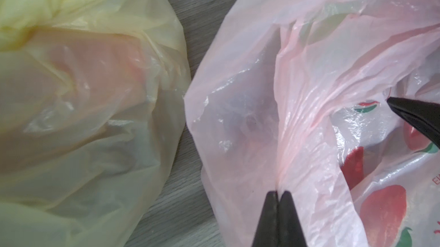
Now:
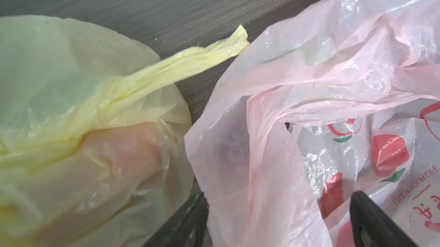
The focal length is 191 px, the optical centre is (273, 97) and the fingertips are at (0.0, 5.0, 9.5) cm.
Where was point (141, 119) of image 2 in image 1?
[118, 27]
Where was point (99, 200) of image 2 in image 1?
[59, 123]
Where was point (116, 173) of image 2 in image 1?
[81, 90]
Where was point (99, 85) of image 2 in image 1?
out of view
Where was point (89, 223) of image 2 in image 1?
[46, 149]
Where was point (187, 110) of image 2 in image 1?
[182, 37]
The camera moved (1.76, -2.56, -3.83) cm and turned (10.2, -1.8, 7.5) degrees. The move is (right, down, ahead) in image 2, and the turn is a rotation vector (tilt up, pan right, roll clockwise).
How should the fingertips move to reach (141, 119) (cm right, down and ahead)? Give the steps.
Same point in image 1: (118, 27)
Lens distortion: small, but non-square pixels can throw off triangulation
Depth by eye ≈ 17.5 cm
Right of the camera = (x − centre x) × depth / focal length = (141 − 273) × 17.5 / 191 = -12.1 cm
Down from the camera = (y − centre y) × depth / focal length = (119 − 97) × 17.5 / 191 = 2.0 cm
Offset = (right, down, depth) − fingertips = (-12.1, 2.0, 17.5) − (0.0, 5.0, 9.5) = (-12.1, -3.0, 8.0) cm
Would the fingertips close on that exact spot? no
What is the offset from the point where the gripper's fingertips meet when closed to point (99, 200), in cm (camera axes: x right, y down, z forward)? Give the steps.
Same point in image 1: (59, 123)
Lens distortion: small
Without the rotation = (59, 123) rotated by (-10.2, 1.8, -7.5) degrees = (69, 186)
Parallax in x = 69 − 99 = -30 px
Pixels from centre = 69 − 273 = -204 px
Depth = (focal length × move right − pixels from centre × move ahead) / parallax = (191 × 1.76 − (-204) × (-3.83)) / (-30) = (336.16 − 781.32) / (-30) = -445.16 / (-30) = 14.8 cm
Right of the camera ≈ -13.5 cm
Down from the camera ≈ 7.5 cm
Offset = (right, down, depth) − fingertips = (-13.5, 7.5, 14.8) − (0.0, 5.0, 9.5) = (-13.5, 2.5, 5.3) cm
Would the fingertips close on that exact spot? no
